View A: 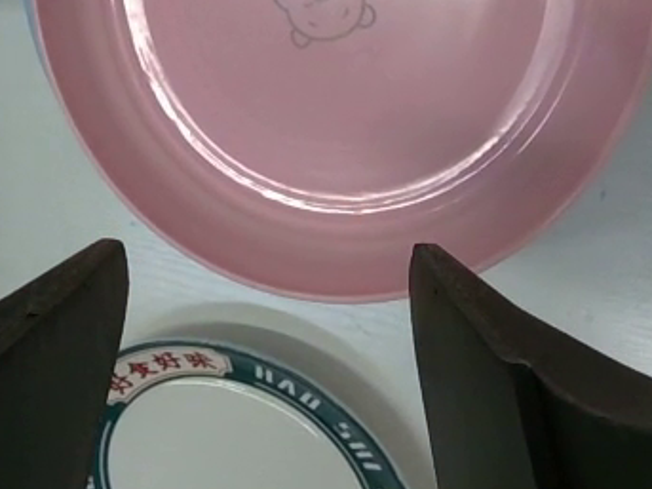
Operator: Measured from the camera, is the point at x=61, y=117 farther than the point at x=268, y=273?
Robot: Yes
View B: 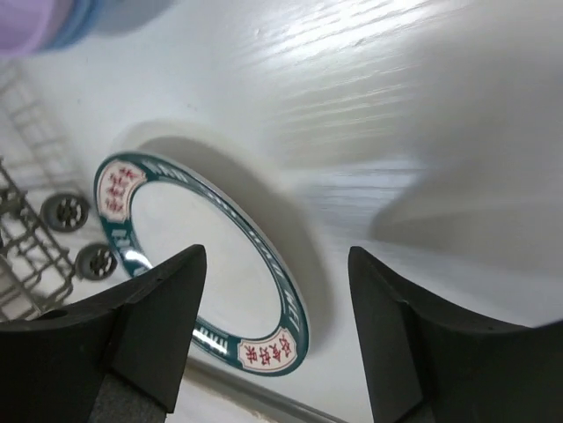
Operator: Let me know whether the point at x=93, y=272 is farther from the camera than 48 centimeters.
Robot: No
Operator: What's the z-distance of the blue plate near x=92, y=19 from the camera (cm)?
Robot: Looks like 13.4 centimeters.
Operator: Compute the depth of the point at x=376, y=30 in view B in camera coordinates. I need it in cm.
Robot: Its depth is about 10.7 centimeters.
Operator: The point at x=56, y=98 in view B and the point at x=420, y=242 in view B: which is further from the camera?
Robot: The farther one is the point at x=56, y=98 in view B.
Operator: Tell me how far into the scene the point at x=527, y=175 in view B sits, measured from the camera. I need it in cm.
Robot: The camera is 10.6 centimeters from the point at x=527, y=175 in view B.
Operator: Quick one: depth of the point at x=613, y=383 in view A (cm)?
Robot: Somewhere near 8.3 centimeters.
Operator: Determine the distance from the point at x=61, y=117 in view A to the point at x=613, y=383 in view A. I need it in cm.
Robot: Close to 28.1 centimeters.
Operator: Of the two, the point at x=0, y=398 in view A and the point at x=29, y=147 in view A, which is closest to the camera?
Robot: It's the point at x=0, y=398 in view A.
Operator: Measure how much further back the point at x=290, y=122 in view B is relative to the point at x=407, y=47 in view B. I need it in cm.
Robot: Approximately 3.8 centimeters.
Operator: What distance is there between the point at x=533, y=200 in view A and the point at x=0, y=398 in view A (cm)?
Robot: Roughly 16.8 centimeters in a straight line.
